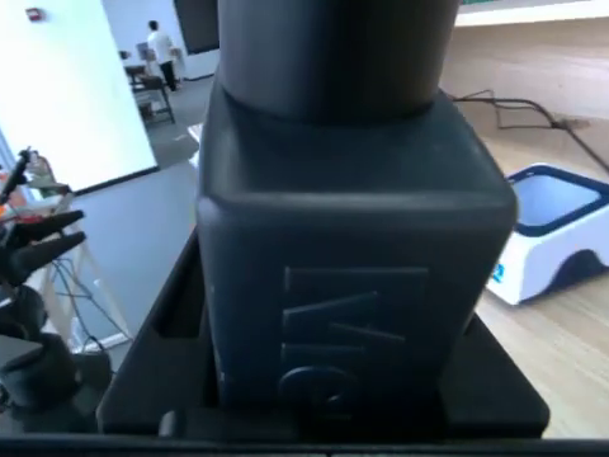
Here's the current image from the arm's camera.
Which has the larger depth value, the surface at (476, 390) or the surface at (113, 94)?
surface at (113, 94)
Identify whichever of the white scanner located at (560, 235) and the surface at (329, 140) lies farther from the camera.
white scanner located at (560, 235)
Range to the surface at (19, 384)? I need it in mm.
454
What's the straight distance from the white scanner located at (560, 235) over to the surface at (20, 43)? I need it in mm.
3430
